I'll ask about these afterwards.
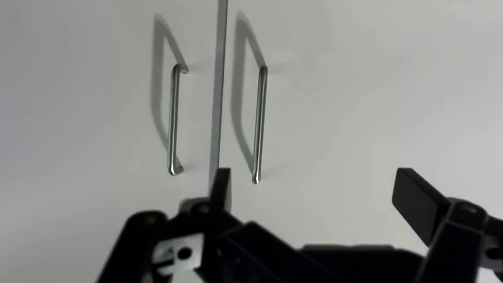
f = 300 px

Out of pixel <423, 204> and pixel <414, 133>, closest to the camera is pixel <423, 204>.
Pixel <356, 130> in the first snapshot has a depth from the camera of 27.6 cm.
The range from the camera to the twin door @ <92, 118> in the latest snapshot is 30.5 cm.
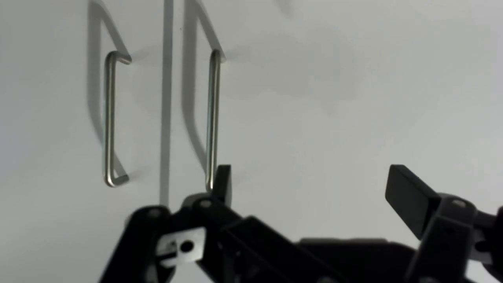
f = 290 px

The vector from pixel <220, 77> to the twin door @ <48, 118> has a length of 14.6 cm.
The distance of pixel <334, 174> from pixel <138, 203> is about 15.8 cm.
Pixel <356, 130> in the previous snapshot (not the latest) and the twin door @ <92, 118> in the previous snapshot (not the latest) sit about 25.8 cm from each other.
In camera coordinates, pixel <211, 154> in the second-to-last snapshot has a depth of 29.3 cm.
